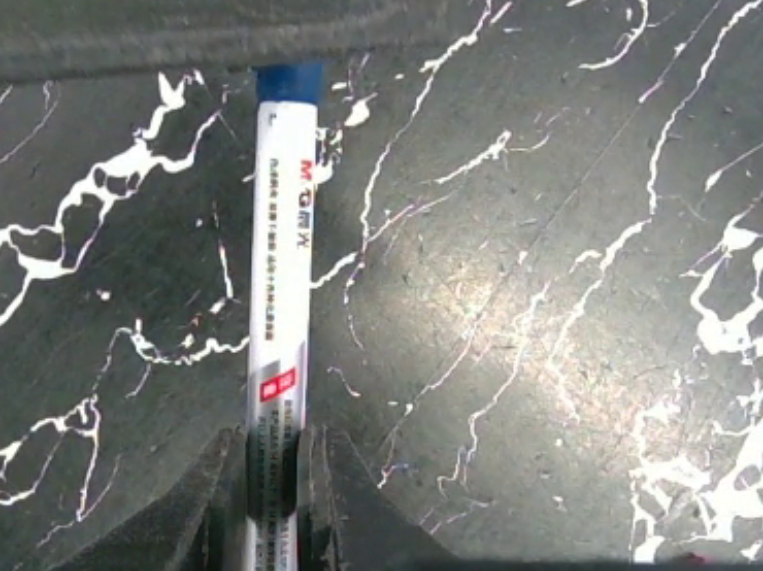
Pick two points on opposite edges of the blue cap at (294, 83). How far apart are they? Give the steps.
Real span ≈ 1.0 cm
Edge pixels: (258, 83), (320, 83)
Span in pixels = 320 - 258 = 62 px
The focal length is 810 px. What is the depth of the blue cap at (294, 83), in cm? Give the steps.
Depth = focal length * real span / span in pixels = 810 * 1.0 / 62 = 13.1 cm
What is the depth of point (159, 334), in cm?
26.6
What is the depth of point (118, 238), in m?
0.268
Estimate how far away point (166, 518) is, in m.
0.098
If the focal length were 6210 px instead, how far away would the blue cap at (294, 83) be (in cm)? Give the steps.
Depth = focal length * real span / span in pixels = 6210 * 1.0 / 62 = 100.2 cm
